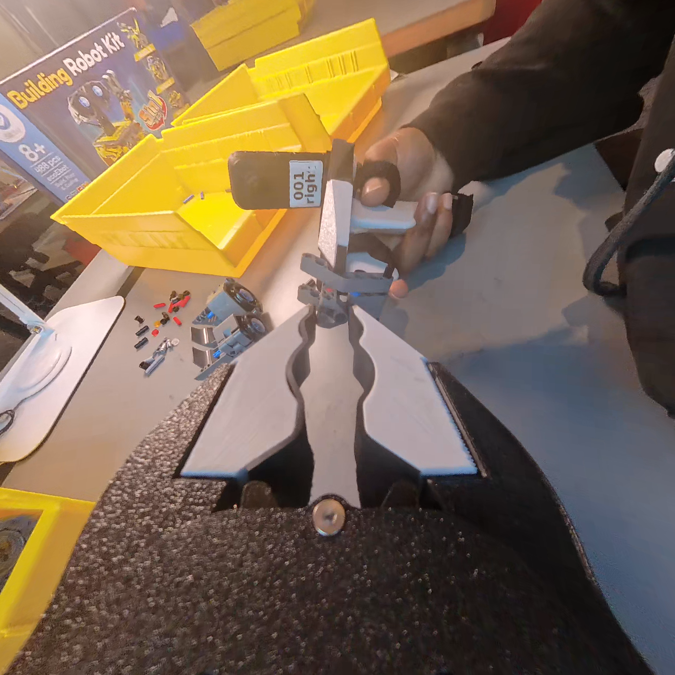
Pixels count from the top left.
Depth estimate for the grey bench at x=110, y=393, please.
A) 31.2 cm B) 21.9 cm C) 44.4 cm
A
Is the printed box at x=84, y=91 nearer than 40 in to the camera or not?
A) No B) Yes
B
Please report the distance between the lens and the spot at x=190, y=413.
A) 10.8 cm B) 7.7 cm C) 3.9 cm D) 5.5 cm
B
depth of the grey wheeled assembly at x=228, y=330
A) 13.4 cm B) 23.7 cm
B
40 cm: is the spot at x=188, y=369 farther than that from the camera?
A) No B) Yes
A
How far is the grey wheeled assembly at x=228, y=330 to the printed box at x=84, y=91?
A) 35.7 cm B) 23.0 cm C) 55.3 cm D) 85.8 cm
C
